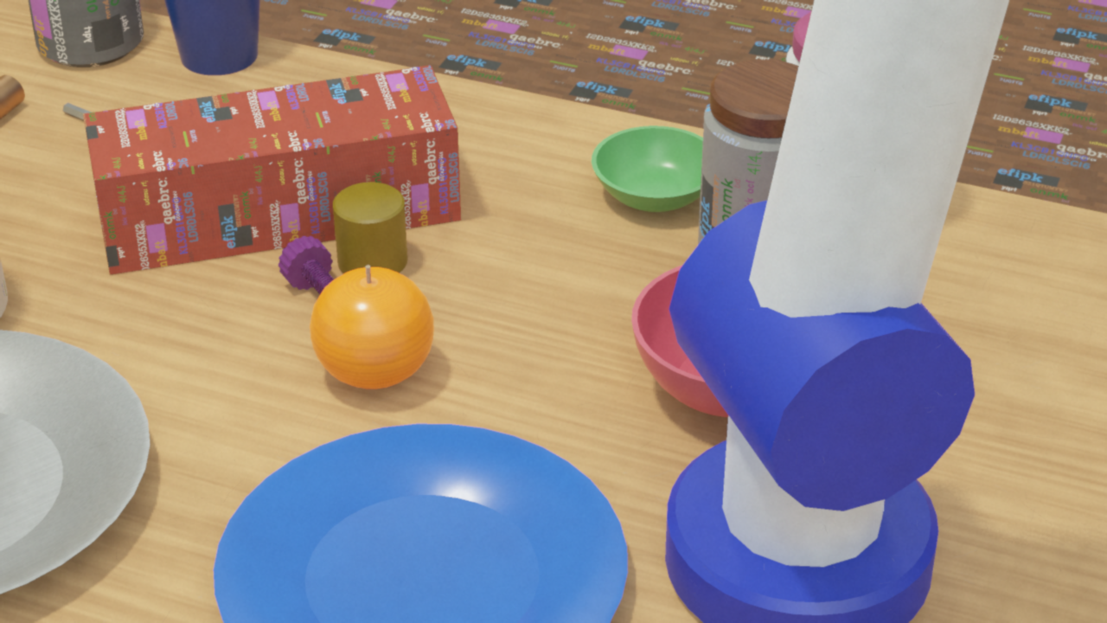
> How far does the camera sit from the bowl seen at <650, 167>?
1281mm
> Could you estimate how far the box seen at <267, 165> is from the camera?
1186mm
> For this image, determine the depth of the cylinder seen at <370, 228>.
1173mm
